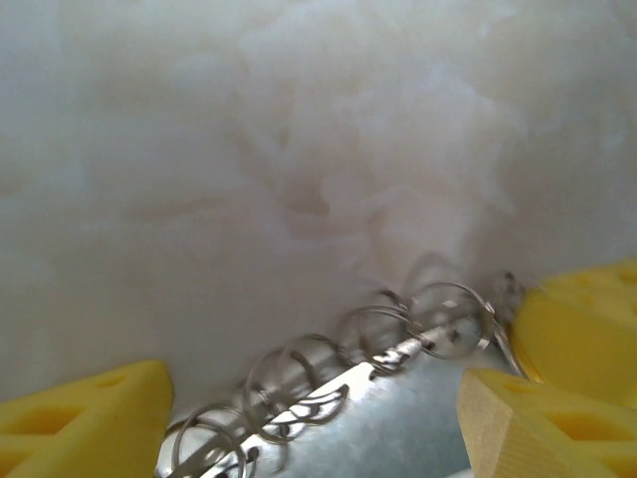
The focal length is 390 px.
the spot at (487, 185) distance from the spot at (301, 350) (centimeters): 8
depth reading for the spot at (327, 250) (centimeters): 11
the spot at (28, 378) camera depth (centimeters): 8
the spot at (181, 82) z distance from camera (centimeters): 9
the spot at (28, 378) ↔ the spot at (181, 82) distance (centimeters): 7
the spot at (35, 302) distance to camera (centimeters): 8
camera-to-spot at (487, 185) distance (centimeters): 13
